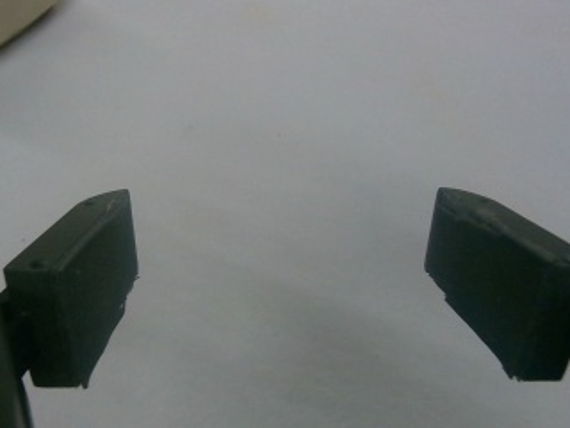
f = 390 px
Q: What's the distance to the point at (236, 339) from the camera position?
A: Its depth is about 13.0 centimeters.
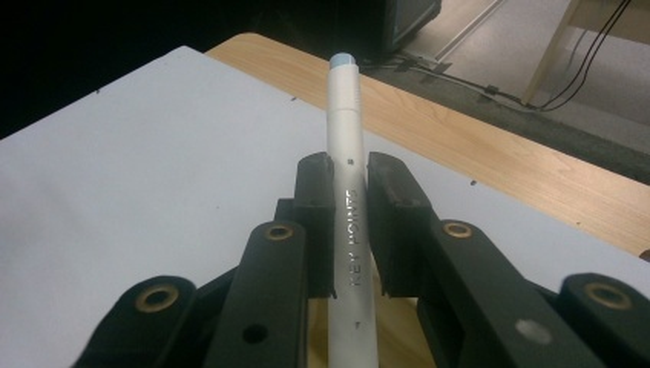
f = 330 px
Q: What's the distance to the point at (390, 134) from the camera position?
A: Its depth is about 34.7 centimeters.
